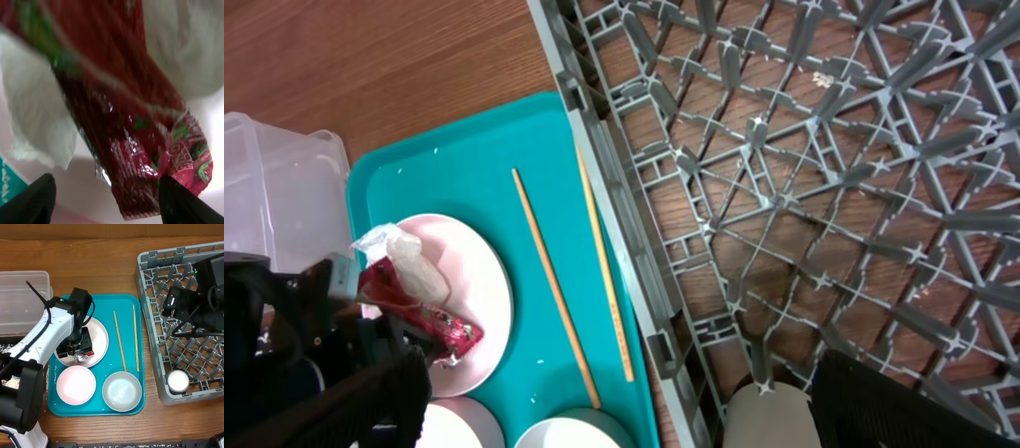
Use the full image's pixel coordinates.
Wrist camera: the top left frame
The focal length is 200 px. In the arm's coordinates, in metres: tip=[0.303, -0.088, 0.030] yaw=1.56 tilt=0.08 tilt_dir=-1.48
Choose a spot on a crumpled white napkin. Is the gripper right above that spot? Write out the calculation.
Crumpled white napkin: pixel (33, 118)
Where the gripper would land: (106, 184)
Error right in the picture ≈ -0.040 m
Error up in the picture ≈ 0.022 m
Picture right, in the arm's axes = (cos(yaw), sin(yaw)) = (cos(1.56), sin(1.56)) = (0.011, 1.000)
Picture up, in the arm's axes = (-sin(yaw), cos(yaw)) = (-1.000, 0.011)
Move = error right * picture right + error up * picture up = -0.040 * (0.011, 1.000) + 0.022 * (-1.000, 0.011) = (-0.022, -0.040) m
Goal = tip + move = (0.303, -0.088) + (-0.022, -0.040) = (0.281, -0.128) m
Length of the move = sqrt((-0.022)^2 + (-0.040)^2) = 0.046 m
Lined up (within 0.02 m)? 0.046 >= 0.02, so no
